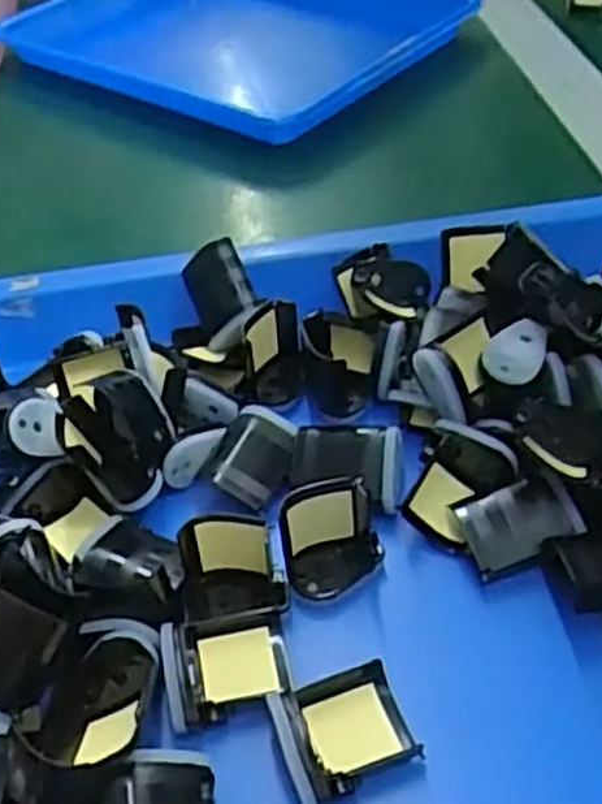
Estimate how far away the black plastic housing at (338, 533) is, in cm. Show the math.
Edges: (308, 485), (339, 596)
Actual size ≈ 4.1 cm
Size in pixels = √((339 − 308)² + (596 − 485)²) = 115 px
Focal length ≈ 890 px
Distance = focal length × actual size / size in pixels = 890 × 4.1 / 115 = 31.7 cm
